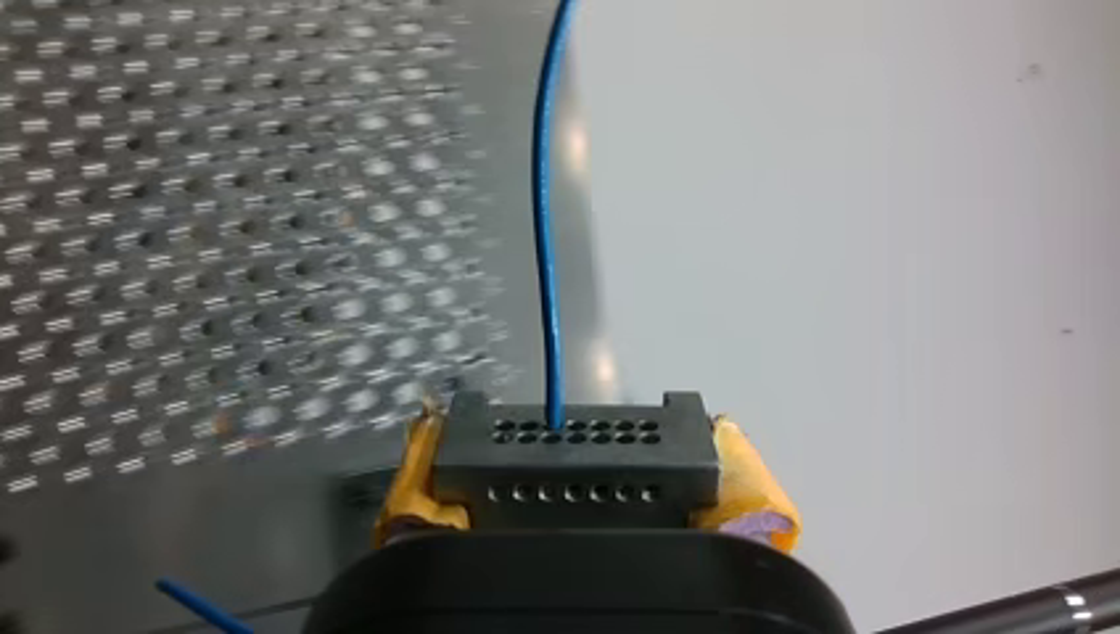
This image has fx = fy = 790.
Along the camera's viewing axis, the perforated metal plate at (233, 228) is 337 mm out.
